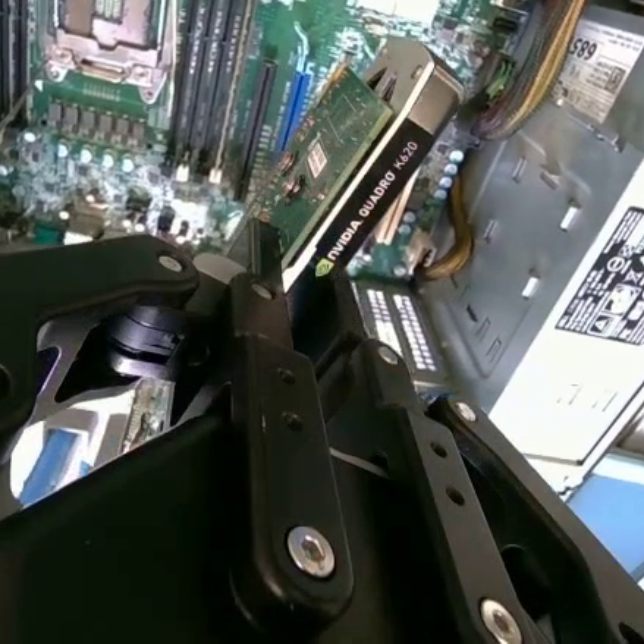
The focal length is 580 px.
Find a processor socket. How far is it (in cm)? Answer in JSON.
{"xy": [115, 16], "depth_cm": 32.7}
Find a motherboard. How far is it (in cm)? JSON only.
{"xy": [134, 79], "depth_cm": 34.3}
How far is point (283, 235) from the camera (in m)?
0.146
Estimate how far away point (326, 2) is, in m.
0.326
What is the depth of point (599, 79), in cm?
26.8
